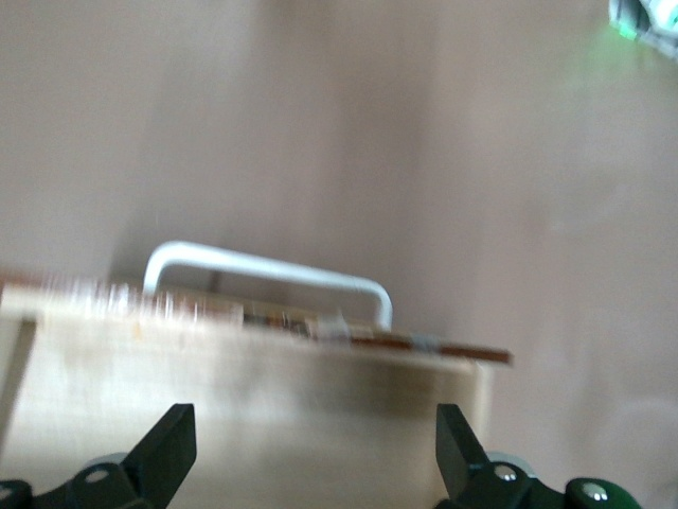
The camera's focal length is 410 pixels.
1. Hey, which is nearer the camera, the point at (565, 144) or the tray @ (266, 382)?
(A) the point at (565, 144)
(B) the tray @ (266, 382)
B
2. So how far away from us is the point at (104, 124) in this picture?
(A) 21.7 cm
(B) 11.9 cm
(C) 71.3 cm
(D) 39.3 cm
D
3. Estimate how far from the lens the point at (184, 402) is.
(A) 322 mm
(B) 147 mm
A
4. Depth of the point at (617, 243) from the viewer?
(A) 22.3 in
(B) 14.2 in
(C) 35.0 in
A
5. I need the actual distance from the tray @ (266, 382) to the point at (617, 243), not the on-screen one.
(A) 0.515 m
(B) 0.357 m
A
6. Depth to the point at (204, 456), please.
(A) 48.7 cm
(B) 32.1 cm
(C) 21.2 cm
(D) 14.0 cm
B
